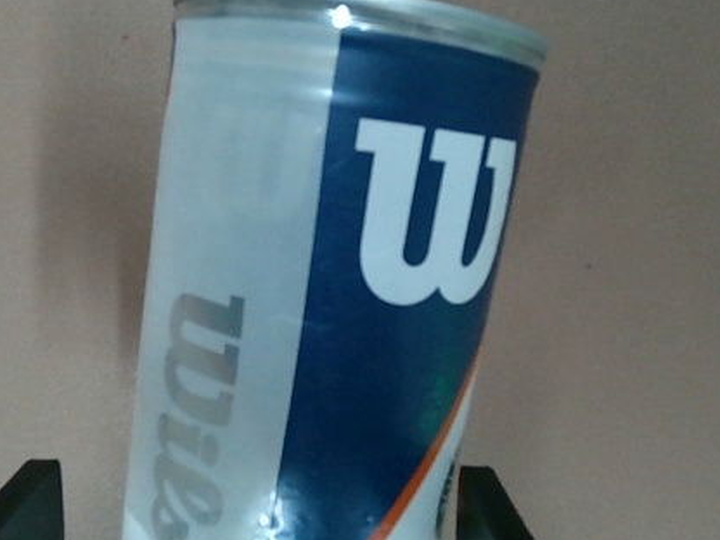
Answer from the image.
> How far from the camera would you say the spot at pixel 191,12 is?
0.115 metres.
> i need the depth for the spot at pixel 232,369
0.117 metres.
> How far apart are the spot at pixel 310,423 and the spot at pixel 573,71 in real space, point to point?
0.120 metres.
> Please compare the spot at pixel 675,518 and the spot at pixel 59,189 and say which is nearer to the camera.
The spot at pixel 59,189.
